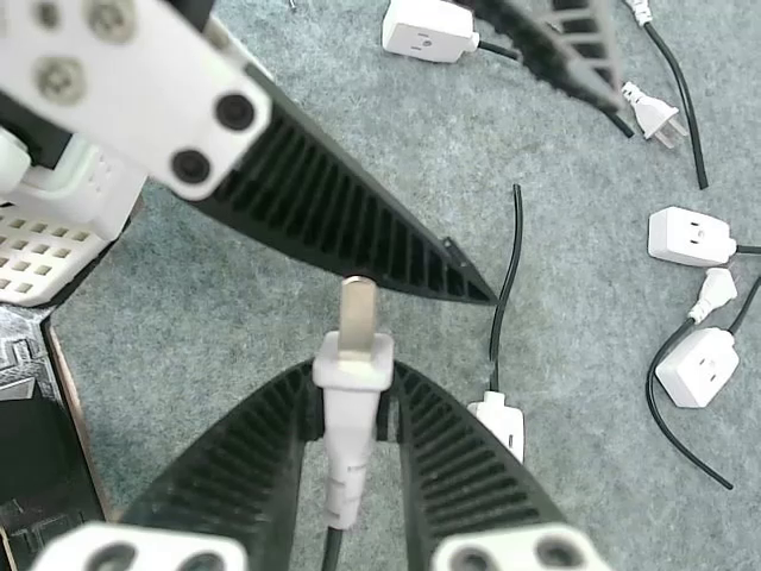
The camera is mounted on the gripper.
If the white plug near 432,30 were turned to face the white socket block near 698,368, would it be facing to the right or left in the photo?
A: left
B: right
B
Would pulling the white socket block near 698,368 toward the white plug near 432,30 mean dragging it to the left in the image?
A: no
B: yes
B
